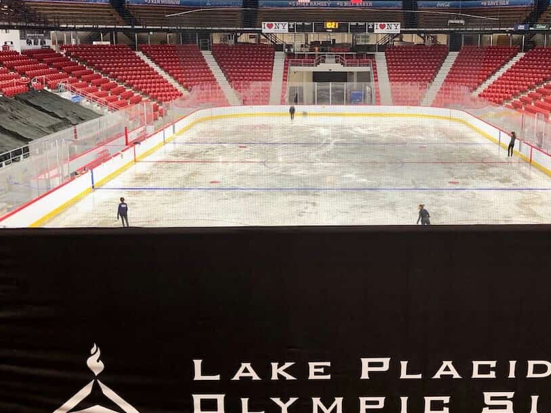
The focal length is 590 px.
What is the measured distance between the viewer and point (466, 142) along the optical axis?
19109mm

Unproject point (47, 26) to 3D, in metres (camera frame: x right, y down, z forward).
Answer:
(-10.07, -8.04, 27.41)

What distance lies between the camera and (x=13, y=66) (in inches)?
931

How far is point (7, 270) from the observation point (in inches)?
94.6

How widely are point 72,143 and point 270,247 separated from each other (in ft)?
35.3

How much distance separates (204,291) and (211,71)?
2971 centimetres

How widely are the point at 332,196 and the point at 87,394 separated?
9.73 meters

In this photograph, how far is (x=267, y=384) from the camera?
2423 millimetres

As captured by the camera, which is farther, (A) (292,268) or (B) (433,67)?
(B) (433,67)

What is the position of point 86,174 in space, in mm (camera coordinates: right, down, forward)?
(-3840, -654, 12569)

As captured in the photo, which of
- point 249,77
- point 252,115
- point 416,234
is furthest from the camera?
point 249,77

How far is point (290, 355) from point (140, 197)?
1060 centimetres

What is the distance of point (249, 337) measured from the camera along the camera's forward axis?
2.39m

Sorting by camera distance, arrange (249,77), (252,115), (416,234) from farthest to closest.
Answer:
(249,77), (252,115), (416,234)

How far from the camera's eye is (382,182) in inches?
511

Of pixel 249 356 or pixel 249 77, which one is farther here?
pixel 249 77

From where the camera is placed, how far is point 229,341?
7.85ft

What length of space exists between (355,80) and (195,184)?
67.8ft

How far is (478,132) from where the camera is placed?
67.2 feet

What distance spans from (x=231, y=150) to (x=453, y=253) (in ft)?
52.2

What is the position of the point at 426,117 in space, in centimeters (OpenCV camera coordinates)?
(645, -383, 2473)

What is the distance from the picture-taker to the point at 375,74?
3170cm

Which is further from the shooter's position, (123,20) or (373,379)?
(123,20)
